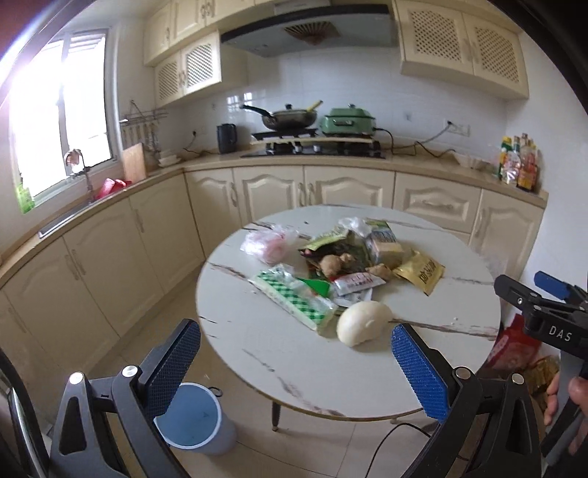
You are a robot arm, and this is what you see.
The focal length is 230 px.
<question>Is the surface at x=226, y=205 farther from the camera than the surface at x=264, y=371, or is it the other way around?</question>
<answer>surface at x=226, y=205</answer>
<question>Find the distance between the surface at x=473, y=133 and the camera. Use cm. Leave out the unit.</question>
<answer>94.9</answer>
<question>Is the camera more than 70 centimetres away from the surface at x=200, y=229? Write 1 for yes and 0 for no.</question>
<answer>1</answer>
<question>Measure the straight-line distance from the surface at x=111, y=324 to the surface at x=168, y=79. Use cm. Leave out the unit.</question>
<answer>177.0</answer>
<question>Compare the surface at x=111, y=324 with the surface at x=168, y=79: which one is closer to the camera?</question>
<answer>surface at x=111, y=324</answer>
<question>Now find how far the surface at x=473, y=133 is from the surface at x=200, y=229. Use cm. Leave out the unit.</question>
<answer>189.6</answer>
